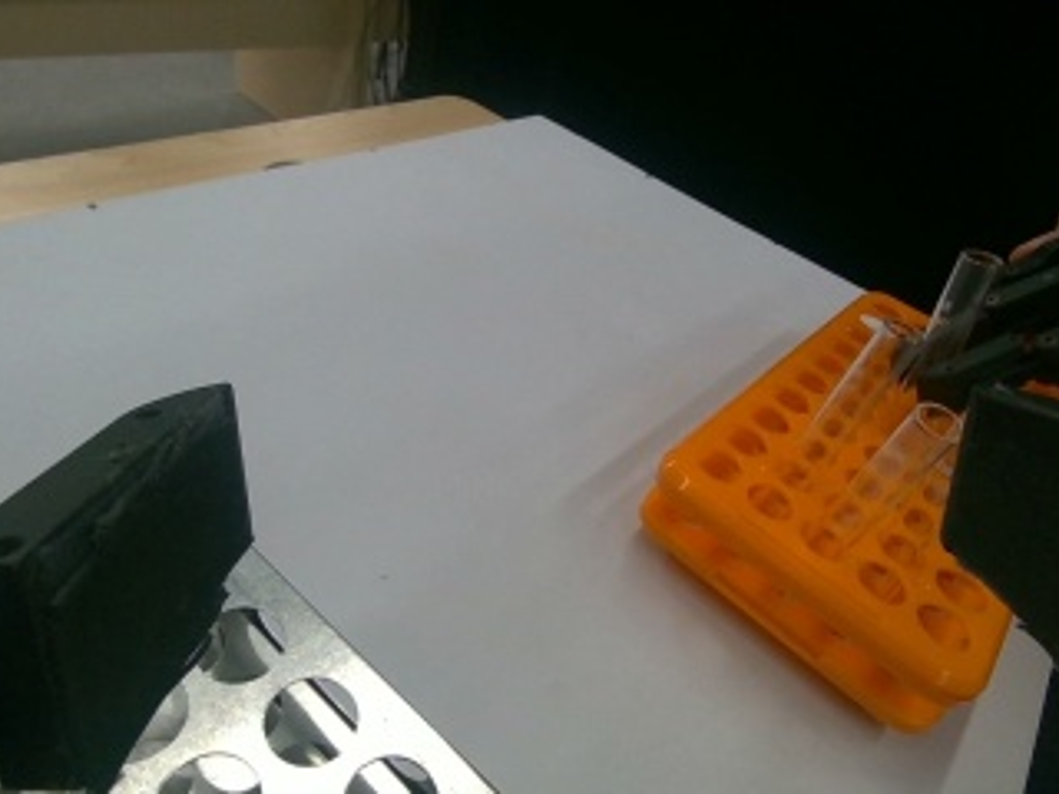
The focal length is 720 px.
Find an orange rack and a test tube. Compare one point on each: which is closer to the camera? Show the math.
Orange rack: at (878, 610), depth ≈ 23.3 cm
Test tube: at (924, 435), depth ≈ 20.7 cm
Compare the depths: 20.7 < 23.3
Closer: test tube
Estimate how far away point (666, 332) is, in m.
0.425
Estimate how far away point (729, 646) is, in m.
0.268
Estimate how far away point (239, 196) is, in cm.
43.5
